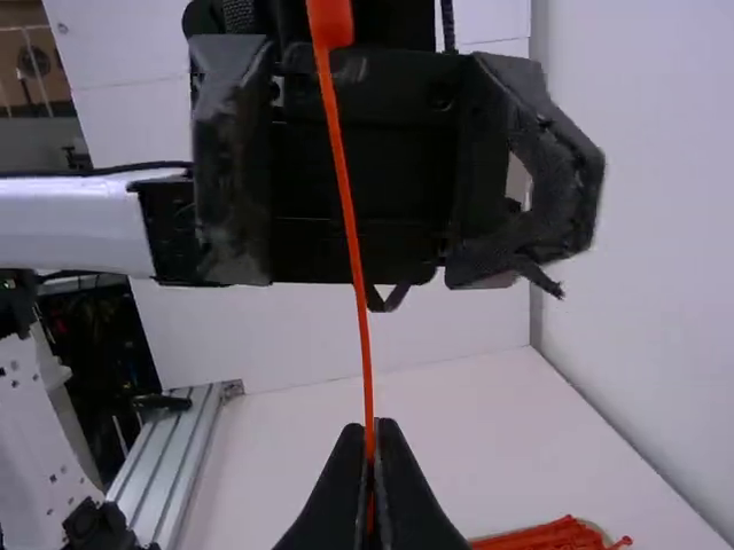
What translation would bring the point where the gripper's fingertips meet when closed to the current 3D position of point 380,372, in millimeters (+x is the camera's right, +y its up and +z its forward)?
(24, -158, 845)

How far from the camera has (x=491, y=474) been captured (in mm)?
651

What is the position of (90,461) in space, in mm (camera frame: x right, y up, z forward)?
(-742, -483, 1186)

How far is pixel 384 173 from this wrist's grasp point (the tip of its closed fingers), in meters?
0.082

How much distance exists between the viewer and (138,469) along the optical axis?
2.278ft

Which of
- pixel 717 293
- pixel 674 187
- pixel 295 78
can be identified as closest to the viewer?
pixel 295 78

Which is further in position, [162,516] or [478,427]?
[478,427]

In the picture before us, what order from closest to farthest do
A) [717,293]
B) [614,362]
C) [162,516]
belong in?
1. [717,293]
2. [162,516]
3. [614,362]

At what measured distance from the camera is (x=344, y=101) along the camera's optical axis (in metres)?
0.128

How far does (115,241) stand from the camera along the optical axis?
0.238 metres

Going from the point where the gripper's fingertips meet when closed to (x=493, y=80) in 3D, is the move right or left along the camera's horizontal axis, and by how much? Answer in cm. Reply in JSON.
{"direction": "right", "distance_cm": 2.8}

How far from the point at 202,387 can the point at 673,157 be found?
2.851 feet

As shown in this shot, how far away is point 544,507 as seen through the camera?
590 mm

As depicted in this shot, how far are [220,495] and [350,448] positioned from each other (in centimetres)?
69.5

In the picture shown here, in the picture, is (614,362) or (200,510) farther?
(614,362)

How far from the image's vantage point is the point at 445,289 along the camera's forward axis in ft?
2.969

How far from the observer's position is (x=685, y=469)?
0.597 metres

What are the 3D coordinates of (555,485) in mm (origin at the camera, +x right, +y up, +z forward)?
(261, -286, 622)

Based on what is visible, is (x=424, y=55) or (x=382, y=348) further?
(x=382, y=348)

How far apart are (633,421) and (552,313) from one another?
26.8 centimetres

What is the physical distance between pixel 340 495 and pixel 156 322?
2.899 feet

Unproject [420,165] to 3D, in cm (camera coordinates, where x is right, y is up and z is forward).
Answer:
(1.6, 3.6, 14.0)

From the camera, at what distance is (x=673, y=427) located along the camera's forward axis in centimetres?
61.0

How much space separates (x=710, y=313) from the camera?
529 mm

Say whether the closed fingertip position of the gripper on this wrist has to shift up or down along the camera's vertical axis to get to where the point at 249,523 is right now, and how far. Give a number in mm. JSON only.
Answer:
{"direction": "down", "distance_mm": 301}

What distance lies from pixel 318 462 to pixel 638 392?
0.504 metres

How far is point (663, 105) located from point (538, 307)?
47.9 centimetres
